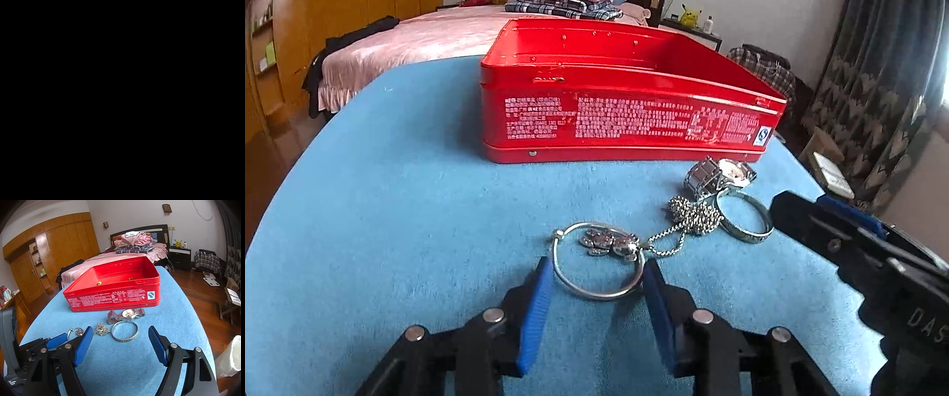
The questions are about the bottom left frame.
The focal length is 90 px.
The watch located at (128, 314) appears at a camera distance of 18.0 centimetres.
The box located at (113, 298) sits 19.9 centimetres from the camera.
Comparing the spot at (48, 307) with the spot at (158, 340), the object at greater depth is the spot at (48, 307).
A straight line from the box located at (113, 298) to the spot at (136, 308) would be 5.6 centimetres long.
